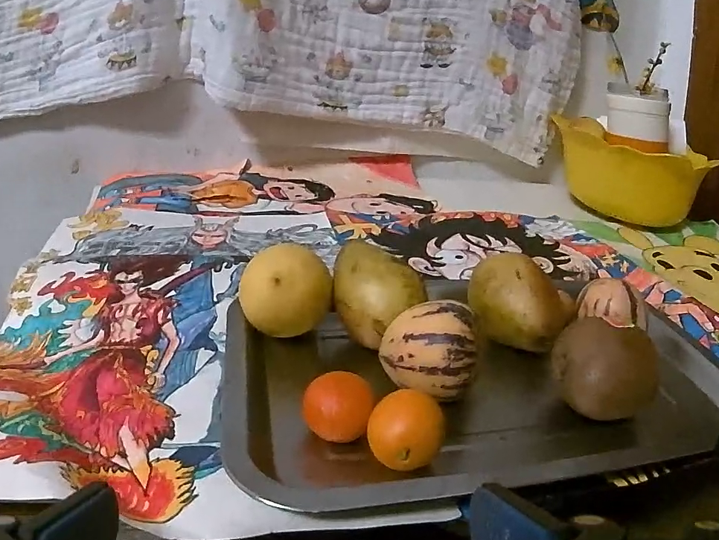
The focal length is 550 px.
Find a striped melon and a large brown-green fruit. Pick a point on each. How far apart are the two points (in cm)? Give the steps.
Striped melon: at (427, 349), depth: about 25.1 cm
Large brown-green fruit: at (377, 285), depth: about 29.8 cm
Offset across the image: about 3.9 cm
Depth offset = 29.8 - 25.1 = 4.7 cm
Distance = sqrt(offset across the image^2 + depth offset^2) = sqrt(3.9^2 + 4.7^2) = 6.1 cm
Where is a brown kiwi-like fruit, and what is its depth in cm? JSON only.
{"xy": [605, 369], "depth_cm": 23.5}
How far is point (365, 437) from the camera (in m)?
0.250
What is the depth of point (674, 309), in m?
0.349
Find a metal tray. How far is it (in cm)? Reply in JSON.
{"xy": [510, 433], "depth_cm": 25.6}
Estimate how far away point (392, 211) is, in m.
0.551
